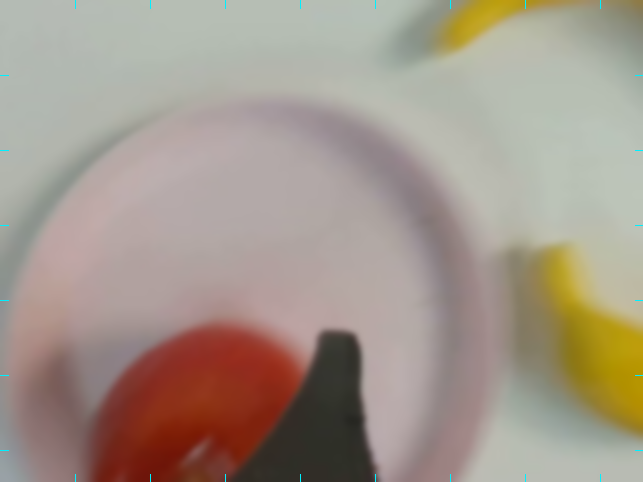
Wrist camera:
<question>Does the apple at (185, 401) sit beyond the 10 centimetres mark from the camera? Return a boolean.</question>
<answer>true</answer>
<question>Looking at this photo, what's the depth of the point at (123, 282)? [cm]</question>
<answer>Approximately 28.0 centimetres.</answer>
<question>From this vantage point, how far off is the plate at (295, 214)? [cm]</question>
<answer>27.1 centimetres from the camera.</answer>
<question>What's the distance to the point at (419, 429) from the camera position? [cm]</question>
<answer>Estimated at 26.9 centimetres.</answer>
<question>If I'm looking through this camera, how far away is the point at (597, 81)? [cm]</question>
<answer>It's about 25.7 centimetres away.</answer>
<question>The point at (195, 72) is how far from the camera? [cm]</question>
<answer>It's roughly 27.4 centimetres from the lens.</answer>
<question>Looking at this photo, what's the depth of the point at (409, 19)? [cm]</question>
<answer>About 26.3 centimetres from the camera.</answer>
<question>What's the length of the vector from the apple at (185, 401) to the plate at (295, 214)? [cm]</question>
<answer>About 8.8 centimetres.</answer>
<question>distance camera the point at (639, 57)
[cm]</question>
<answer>It's 25.5 centimetres away.</answer>
